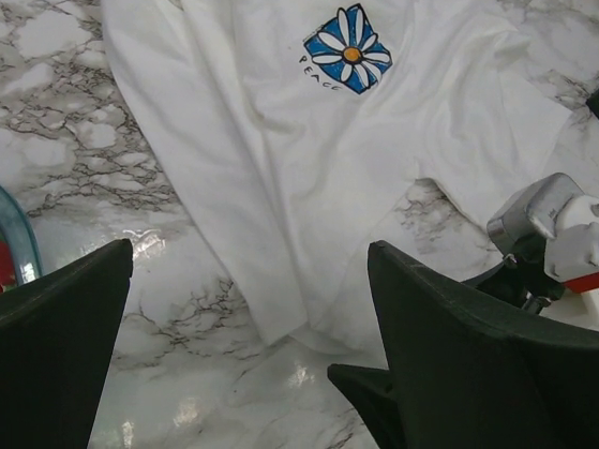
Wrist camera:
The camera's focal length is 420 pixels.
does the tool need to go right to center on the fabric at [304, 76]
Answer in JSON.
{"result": true}
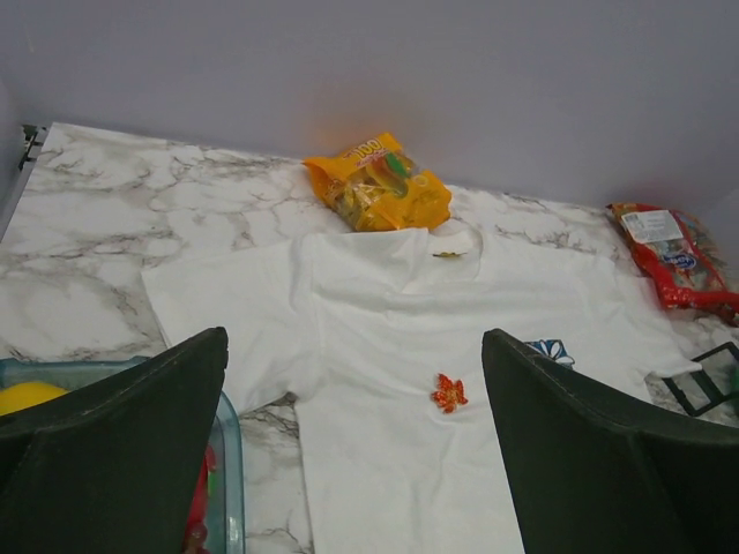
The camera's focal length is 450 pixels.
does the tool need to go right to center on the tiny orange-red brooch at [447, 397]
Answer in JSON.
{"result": true}
